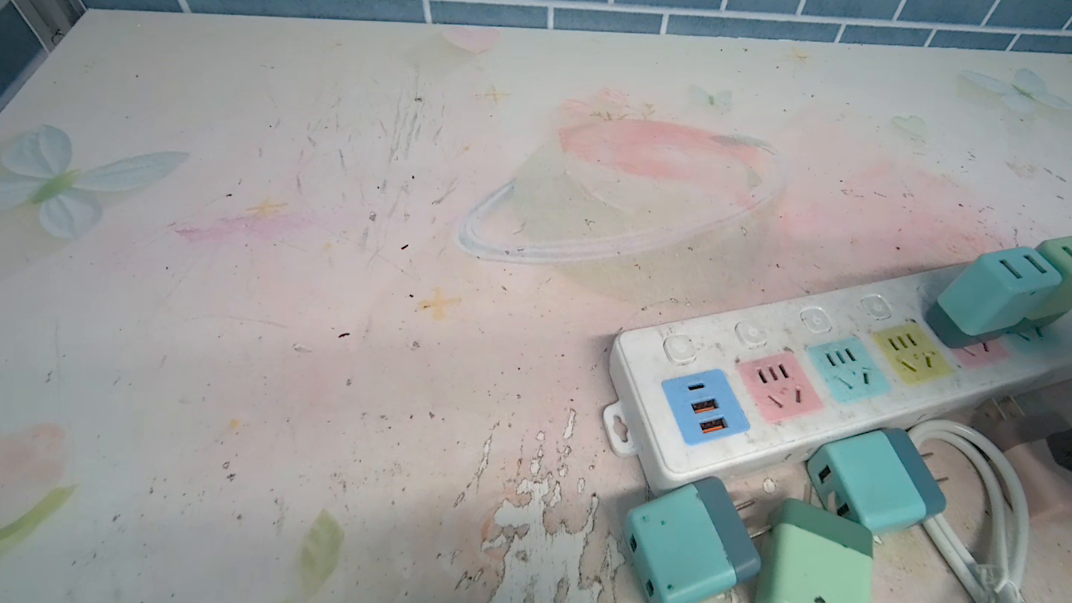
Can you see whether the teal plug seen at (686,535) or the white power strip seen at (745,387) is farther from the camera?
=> The white power strip.
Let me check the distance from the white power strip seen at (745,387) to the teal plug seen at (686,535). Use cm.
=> 7.8 cm.
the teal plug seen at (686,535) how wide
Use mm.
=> 50 mm.
